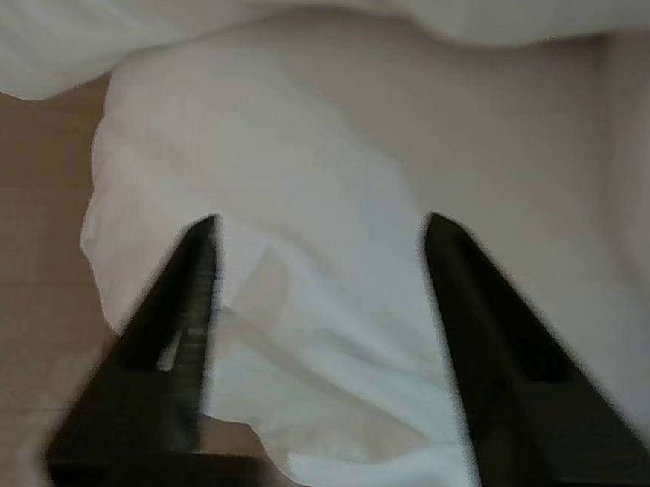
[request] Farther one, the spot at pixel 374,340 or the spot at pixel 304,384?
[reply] The spot at pixel 304,384.
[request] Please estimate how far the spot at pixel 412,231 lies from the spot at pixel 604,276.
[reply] 8.3cm.
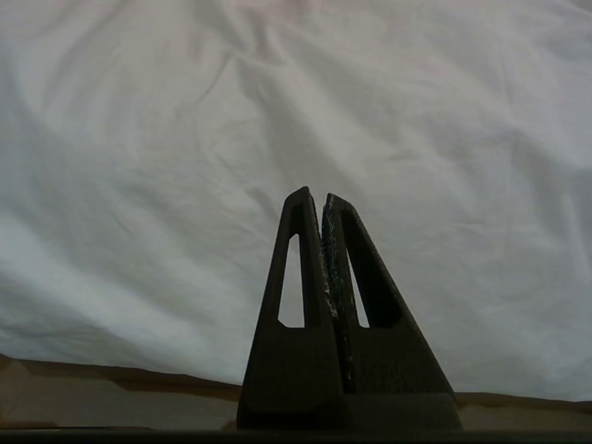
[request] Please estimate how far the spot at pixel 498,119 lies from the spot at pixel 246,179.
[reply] 19.4cm.
